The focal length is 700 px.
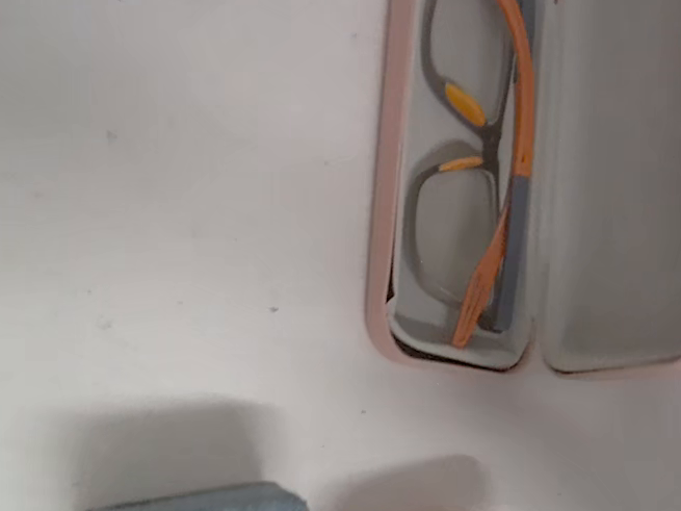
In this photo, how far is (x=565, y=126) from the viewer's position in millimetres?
299

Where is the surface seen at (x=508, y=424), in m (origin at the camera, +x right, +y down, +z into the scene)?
(0.067, 0.065, 0.282)

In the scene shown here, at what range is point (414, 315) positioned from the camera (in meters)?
0.266

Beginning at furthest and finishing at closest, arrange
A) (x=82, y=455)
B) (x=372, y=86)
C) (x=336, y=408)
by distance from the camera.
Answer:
(x=372, y=86) → (x=336, y=408) → (x=82, y=455)

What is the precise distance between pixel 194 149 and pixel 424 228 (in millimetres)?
91

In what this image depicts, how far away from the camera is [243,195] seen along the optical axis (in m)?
0.243

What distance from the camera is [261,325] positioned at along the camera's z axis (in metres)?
0.237

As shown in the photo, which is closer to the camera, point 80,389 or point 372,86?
point 80,389

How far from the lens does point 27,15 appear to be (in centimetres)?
21.8

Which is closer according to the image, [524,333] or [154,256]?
[154,256]

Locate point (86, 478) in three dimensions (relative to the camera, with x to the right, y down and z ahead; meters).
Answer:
(-0.077, 0.063, 0.199)

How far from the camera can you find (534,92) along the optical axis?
0.956 feet

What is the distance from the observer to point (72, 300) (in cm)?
20.8

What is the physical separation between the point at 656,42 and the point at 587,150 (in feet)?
0.127

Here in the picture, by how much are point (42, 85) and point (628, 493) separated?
0.277 meters

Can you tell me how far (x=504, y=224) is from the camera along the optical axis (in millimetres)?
269

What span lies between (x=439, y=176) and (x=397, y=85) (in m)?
0.035
